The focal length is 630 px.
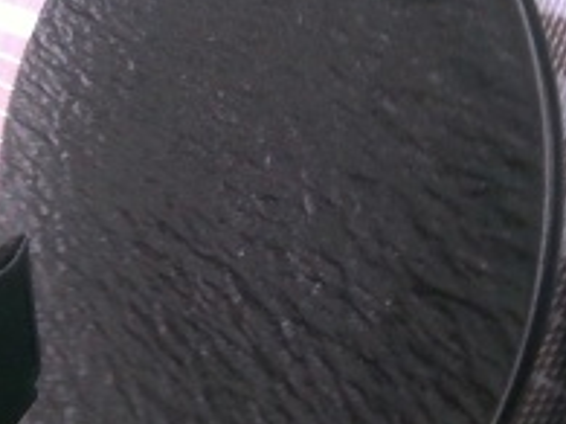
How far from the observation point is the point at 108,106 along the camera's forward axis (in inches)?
8.39

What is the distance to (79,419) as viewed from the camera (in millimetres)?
199

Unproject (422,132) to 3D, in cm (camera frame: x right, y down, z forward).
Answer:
(2.9, -1.7, 13.3)

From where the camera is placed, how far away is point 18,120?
0.235 metres

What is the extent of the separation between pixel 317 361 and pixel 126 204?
0.297 ft

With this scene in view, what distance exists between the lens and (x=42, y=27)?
0.226 m

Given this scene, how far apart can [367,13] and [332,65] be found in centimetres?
1.5

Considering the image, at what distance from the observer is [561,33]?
130mm

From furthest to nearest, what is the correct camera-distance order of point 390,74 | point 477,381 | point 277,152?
point 277,152, point 390,74, point 477,381

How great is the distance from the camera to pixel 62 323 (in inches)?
8.43

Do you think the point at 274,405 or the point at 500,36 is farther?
the point at 274,405

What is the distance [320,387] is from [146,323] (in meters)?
0.069

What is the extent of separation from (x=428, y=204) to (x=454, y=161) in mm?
11

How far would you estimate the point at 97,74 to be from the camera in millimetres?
216

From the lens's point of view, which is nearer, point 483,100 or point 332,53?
point 483,100

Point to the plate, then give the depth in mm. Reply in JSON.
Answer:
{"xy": [277, 204], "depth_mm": 165}

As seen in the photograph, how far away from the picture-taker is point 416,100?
134 mm

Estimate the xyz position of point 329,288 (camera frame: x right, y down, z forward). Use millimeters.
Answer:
(11, 18, 150)
